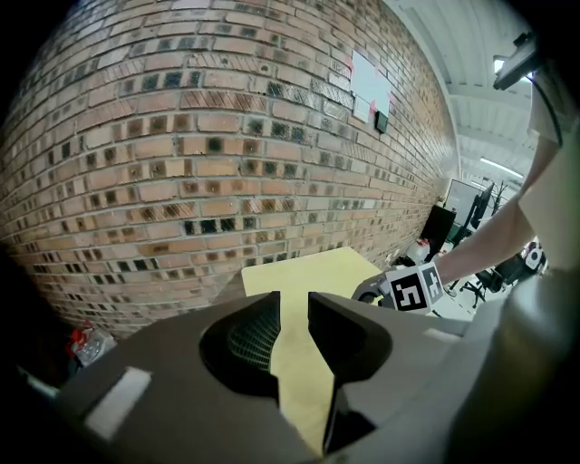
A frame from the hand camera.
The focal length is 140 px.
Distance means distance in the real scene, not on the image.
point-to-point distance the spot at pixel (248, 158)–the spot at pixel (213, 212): 0.194 m
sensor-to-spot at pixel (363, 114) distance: 0.435 m
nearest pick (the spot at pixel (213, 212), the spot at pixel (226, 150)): The spot at pixel (226, 150)
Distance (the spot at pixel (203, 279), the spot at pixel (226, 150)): 0.468 m
